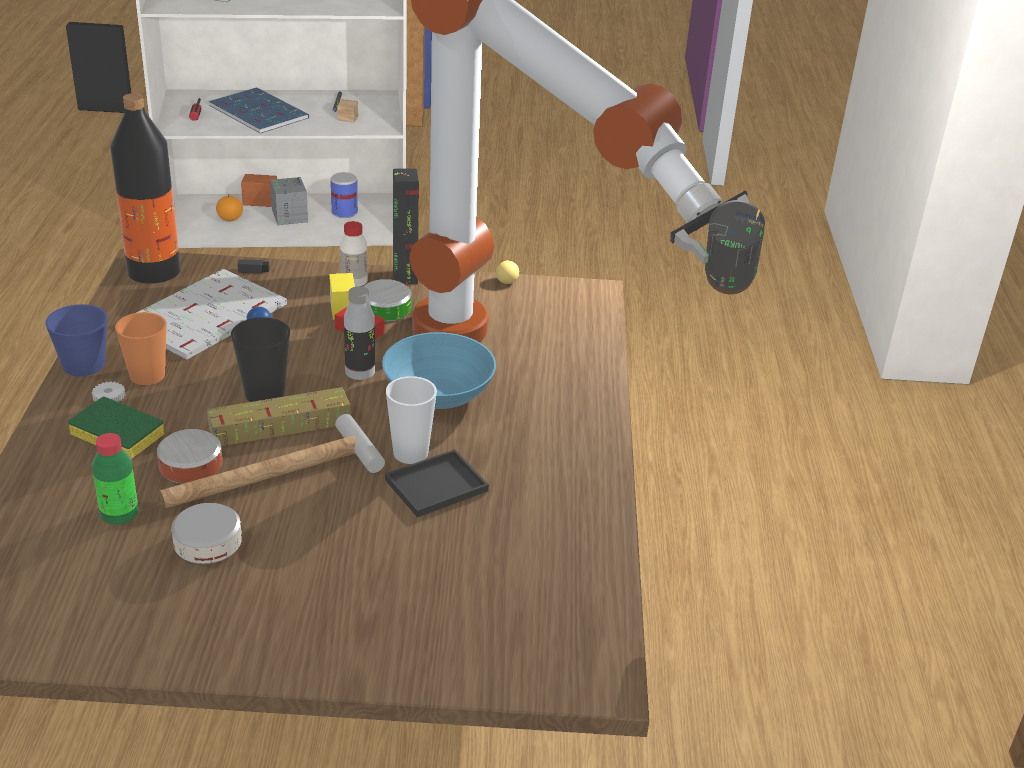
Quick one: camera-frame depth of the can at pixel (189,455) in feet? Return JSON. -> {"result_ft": 5.8}
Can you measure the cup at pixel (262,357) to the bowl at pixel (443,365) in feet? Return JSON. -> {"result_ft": 0.9}
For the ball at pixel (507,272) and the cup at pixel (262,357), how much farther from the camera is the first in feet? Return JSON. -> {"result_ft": 1.2}
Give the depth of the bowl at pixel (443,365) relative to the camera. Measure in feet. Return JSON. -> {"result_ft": 6.6}
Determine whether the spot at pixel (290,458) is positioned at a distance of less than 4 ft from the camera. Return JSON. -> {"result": false}
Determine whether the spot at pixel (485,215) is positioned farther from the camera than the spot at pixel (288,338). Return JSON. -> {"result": true}
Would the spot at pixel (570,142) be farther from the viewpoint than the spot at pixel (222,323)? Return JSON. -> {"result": true}
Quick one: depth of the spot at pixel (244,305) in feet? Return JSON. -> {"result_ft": 7.0}
